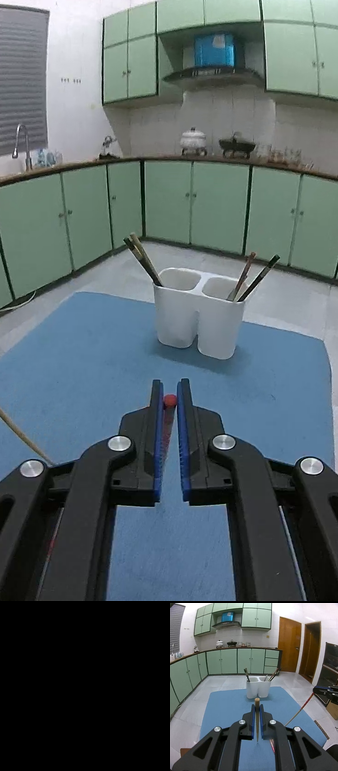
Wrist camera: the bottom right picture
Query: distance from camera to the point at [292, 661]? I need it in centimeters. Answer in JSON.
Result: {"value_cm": 261.8}
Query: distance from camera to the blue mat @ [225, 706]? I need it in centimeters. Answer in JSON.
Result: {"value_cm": 43.0}
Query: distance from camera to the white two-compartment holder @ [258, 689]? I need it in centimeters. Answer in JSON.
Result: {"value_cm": 49.1}
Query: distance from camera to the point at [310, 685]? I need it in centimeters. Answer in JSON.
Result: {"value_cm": 187.4}
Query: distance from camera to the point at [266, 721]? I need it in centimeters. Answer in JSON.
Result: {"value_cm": 8.2}
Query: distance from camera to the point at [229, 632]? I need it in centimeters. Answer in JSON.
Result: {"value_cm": 202.4}
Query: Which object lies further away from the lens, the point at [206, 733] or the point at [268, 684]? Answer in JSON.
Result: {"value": "point at [268, 684]"}
